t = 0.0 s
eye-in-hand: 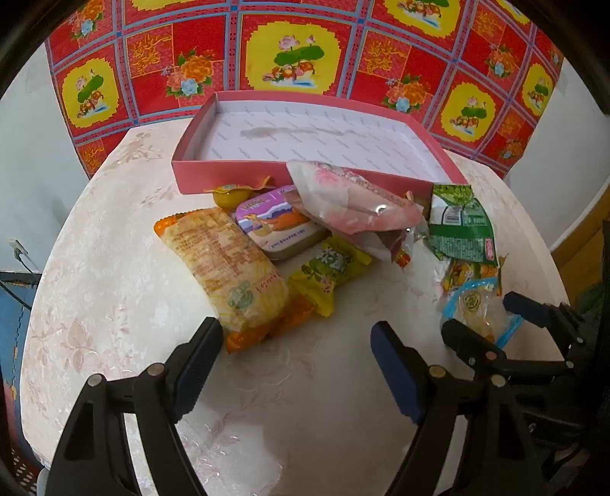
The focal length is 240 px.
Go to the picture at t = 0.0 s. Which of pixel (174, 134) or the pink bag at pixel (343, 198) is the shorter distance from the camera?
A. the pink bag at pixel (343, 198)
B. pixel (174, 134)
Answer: A.
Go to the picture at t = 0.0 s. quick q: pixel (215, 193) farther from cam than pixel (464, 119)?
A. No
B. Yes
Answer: A.
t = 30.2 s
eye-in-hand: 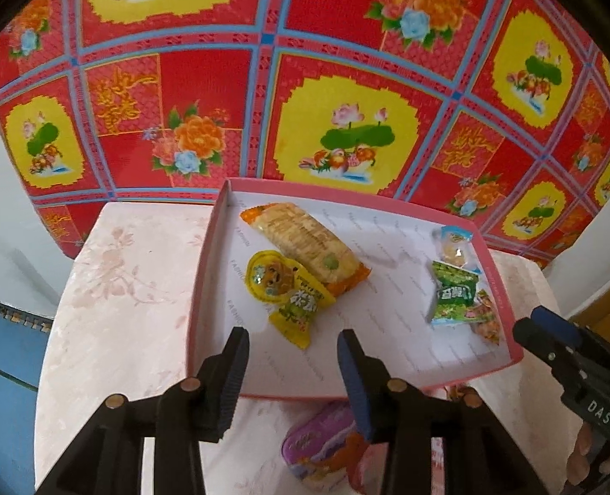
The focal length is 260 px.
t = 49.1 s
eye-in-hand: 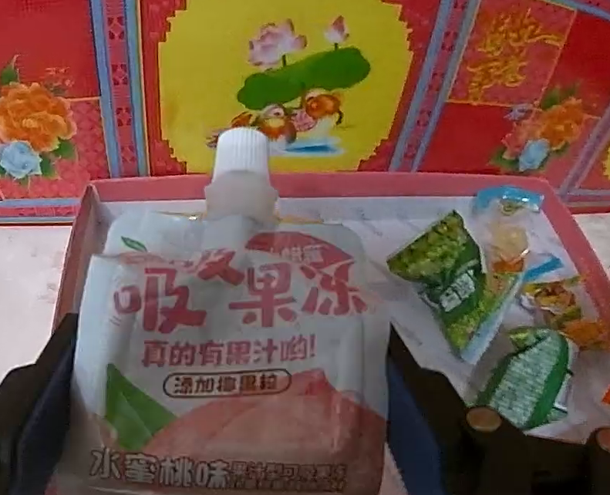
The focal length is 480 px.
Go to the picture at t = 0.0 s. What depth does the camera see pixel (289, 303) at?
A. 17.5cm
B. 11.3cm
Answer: B.
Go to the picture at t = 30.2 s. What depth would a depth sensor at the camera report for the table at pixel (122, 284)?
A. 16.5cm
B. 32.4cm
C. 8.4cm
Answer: A.
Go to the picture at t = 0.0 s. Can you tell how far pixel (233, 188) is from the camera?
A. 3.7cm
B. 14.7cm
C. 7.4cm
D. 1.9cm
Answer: B.
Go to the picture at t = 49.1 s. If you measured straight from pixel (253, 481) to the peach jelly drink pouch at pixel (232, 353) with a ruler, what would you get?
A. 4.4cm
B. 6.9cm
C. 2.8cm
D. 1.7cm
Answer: C.
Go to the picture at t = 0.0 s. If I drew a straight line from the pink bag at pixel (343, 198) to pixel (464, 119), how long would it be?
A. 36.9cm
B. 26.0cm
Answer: A.
